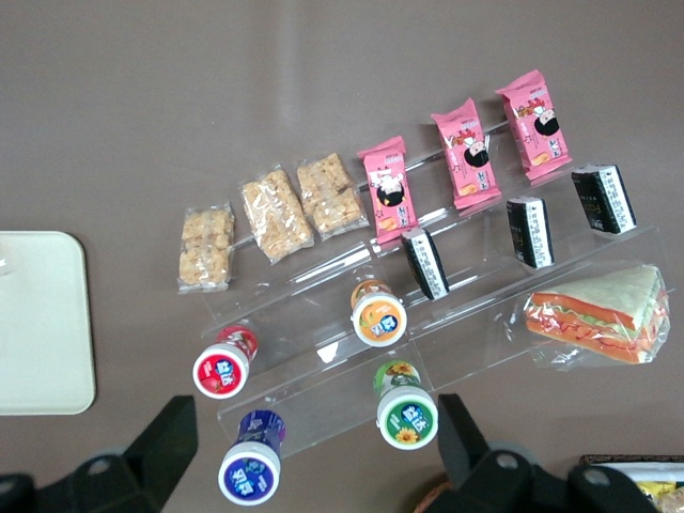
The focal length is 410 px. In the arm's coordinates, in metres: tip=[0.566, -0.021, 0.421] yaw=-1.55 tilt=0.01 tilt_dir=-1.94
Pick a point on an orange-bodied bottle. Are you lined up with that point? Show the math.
Orange-bodied bottle: at (378, 311)
Going straight down, the gripper lands at: (338, 255)
Gap right in the image ≈ 0.041 m
Gap up in the image ≈ -0.037 m
Image right, in the arm's axes = (cos(yaw), sin(yaw)) = (cos(-1.55), sin(-1.55)) = (0.021, -1.000)
Image up, in the arm's axes = (-sin(yaw), cos(yaw)) = (1.000, 0.021)
Move = gap right · image right + gap up · image up = 0.041 · (0.021, -1.000) + (-0.037) · (1.000, 0.021) = (-0.036, -0.042) m
Goal = tip + move = (0.566, -0.021) + (-0.036, -0.042) = (0.530, -0.063) m
Length of the move = √((-0.036)² + (-0.042)²) = 0.055 m
Lined up (within 0.02 m)? 0.055 ≥ 0.02, so no
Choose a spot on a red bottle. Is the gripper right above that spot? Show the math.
Red bottle: at (224, 367)
Going straight down, the gripper lands at: (338, 255)
Gap right in the image ≈ -0.117 m
Gap up in the image ≈ -0.092 m
Image right, in the arm's axes = (cos(yaw), sin(yaw)) = (cos(-1.55), sin(-1.55)) = (0.021, -1.000)
Image up, in the arm's axes = (-sin(yaw), cos(yaw)) = (1.000, 0.021)
Move = gap right · image right + gap up · image up = -0.117 · (0.021, -1.000) + (-0.092) · (1.000, 0.021) = (-0.094, 0.115) m
Goal = tip + move = (0.566, -0.021) + (-0.094, 0.115) = (0.472, 0.094) m
Length of the move = √((-0.094)² + 0.115²) = 0.149 m
Lined up (within 0.02 m)? 0.149 ≥ 0.02, so no
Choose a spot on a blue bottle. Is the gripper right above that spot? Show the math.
Blue bottle: at (251, 456)
Going straight down, the gripper lands at: (338, 255)
Gap right in the image ≈ -0.079 m
Gap up in the image ≈ -0.152 m
Image right, in the arm's axes = (cos(yaw), sin(yaw)) = (cos(-1.55), sin(-1.55)) = (0.021, -1.000)
Image up, in the arm's axes = (-sin(yaw), cos(yaw)) = (1.000, 0.021)
Move = gap right · image right + gap up · image up = -0.079 · (0.021, -1.000) + (-0.152) · (1.000, 0.021) = (-0.154, 0.076) m
Goal = tip + move = (0.566, -0.021) + (-0.154, 0.076) = (0.412, 0.055) m
Length of the move = √((-0.154)² + 0.076²) = 0.172 m
Lined up (within 0.02 m)? 0.172 ≥ 0.02, so no
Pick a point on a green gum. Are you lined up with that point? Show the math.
Green gum: at (405, 410)
Going straight down, the gripper lands at: (338, 255)
Gap right in the image ≈ 0.061 m
Gap up in the image ≈ -0.113 m
Image right, in the arm's axes = (cos(yaw), sin(yaw)) = (cos(-1.55), sin(-1.55)) = (0.021, -1.000)
Image up, in the arm's axes = (-sin(yaw), cos(yaw)) = (1.000, 0.021)
Move = gap right · image right + gap up · image up = 0.061 · (0.021, -1.000) + (-0.113) · (1.000, 0.021) = (-0.112, -0.063) m
Goal = tip + move = (0.566, -0.021) + (-0.112, -0.063) = (0.454, -0.084) m
Length of the move = √((-0.112)² + (-0.063)²) = 0.129 m
Lined up (within 0.02 m)? 0.129 ≥ 0.02, so no
